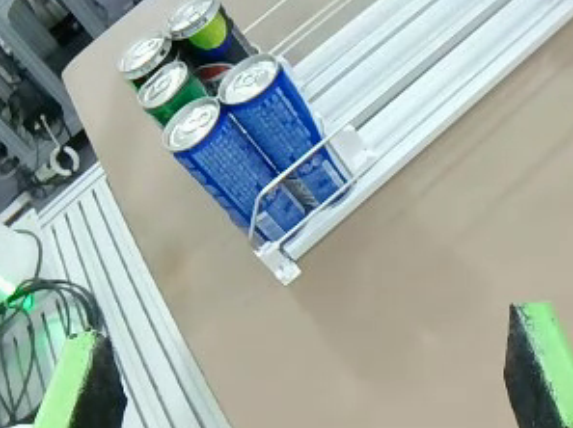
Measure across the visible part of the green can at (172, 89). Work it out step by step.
Actual size ≈ 4.9 cm
Edge pixels: (144, 109), (193, 75)
Size in pixels = √((193 - 144)² + (109 - 75)²) = 60 px
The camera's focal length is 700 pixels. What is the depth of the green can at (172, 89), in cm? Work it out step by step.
Depth = focal length × actual size / size in pixels = 700 × 4.9 / 60 = 57.2 cm
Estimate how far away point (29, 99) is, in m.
2.83
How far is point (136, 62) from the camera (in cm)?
60.6
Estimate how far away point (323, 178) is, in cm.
55.5
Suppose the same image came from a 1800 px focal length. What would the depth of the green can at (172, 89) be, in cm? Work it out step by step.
Depth = focal length × actual size / size in pixels = 1800 × 4.9 / 60 = 147.0 cm
